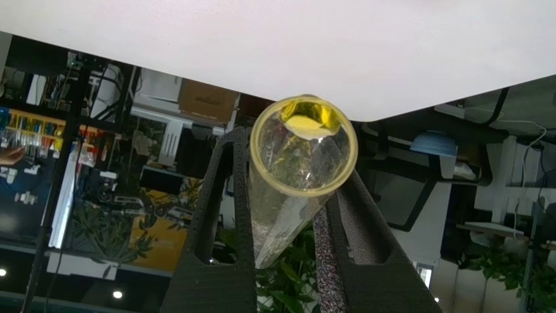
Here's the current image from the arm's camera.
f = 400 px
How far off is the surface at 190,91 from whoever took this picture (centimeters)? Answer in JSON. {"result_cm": 235}
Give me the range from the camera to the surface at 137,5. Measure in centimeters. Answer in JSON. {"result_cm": 28}
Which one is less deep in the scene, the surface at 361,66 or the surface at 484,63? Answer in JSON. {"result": "surface at 484,63"}
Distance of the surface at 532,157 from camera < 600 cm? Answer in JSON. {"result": true}
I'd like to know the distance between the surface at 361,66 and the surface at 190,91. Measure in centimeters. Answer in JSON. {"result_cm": 214}
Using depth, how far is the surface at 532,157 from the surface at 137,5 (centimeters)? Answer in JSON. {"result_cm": 321}
